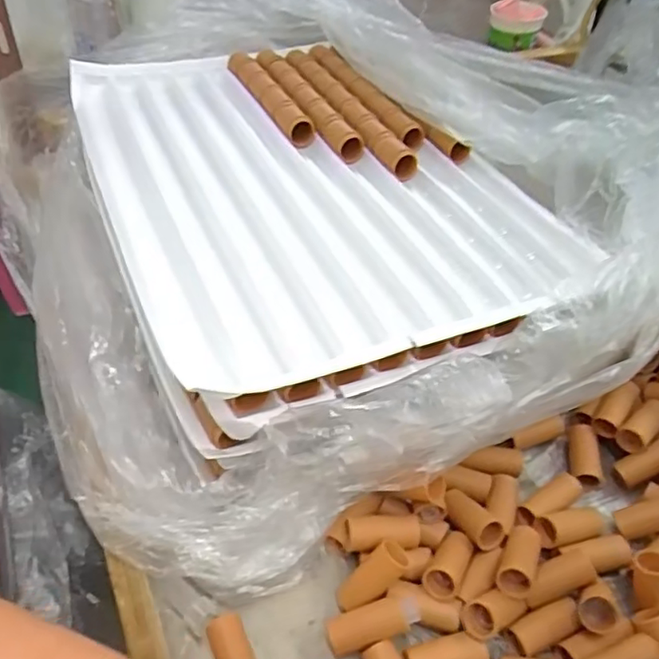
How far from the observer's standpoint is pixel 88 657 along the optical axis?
0.267 meters

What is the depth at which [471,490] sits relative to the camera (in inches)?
17.11

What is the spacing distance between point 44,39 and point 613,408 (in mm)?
669

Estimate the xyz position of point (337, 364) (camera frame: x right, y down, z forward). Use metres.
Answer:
(0.005, 0.020, 0.362)

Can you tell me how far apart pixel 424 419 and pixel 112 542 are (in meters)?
0.202

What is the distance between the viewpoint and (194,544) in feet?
1.182

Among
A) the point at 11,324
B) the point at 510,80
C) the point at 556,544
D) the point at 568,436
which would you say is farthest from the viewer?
the point at 11,324

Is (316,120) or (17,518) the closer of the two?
(316,120)

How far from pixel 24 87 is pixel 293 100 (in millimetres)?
289

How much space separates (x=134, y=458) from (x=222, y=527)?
0.070m

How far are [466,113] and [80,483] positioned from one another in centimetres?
42.9

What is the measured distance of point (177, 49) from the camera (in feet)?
2.102

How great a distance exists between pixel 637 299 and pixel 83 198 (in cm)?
47.9

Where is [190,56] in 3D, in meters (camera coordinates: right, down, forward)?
(-0.145, -0.284, 0.647)

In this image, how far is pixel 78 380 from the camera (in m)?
0.428

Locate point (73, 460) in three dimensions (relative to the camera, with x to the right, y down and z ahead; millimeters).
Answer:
(-162, 83, 393)

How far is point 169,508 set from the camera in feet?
1.232

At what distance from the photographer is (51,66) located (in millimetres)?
634

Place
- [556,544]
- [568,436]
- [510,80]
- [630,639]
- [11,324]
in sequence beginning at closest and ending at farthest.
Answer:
[630,639]
[556,544]
[568,436]
[510,80]
[11,324]

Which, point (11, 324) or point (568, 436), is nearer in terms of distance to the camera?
point (568, 436)

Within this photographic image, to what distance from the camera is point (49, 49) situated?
66.9 cm

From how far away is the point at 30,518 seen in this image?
637mm

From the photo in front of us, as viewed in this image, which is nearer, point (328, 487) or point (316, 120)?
point (328, 487)
